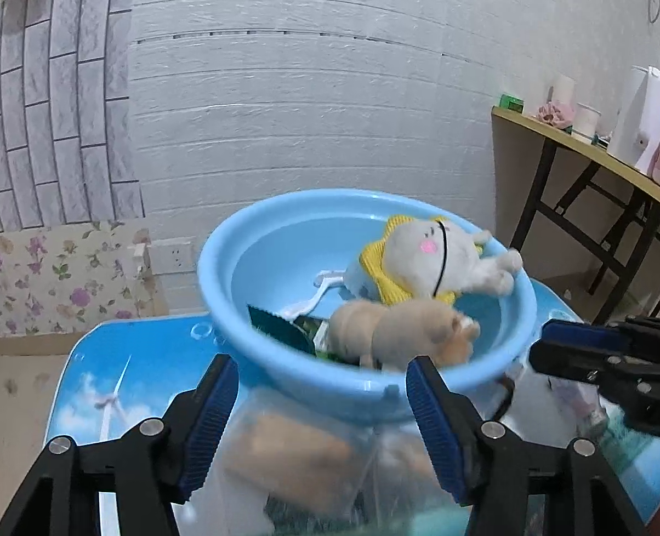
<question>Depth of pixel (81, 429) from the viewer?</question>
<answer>Close to 185 millimetres.</answer>
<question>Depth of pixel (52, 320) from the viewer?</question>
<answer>Looks like 757 millimetres.</answer>
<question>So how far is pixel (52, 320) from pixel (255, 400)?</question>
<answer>I get 944 millimetres.</answer>
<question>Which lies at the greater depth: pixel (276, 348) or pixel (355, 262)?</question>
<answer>My answer is pixel (355, 262).</answer>
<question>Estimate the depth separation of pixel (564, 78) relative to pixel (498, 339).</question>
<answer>Depth difference is 474 millimetres.</answer>
